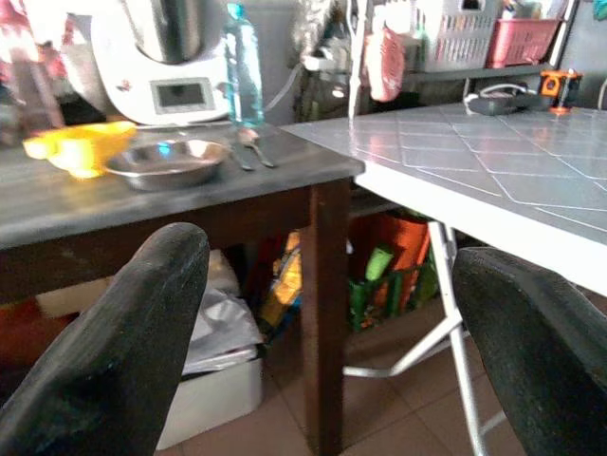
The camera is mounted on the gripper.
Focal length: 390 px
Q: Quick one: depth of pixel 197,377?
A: Roughly 83.8 centimeters from the viewpoint.
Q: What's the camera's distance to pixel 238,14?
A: 72.8 centimeters from the camera.
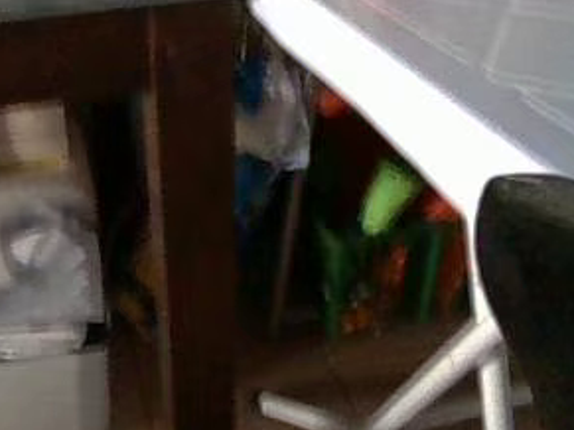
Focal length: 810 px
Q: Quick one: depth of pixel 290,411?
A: Roughly 106.4 centimeters from the viewpoint.
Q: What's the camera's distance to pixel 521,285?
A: 9.7 centimeters from the camera.
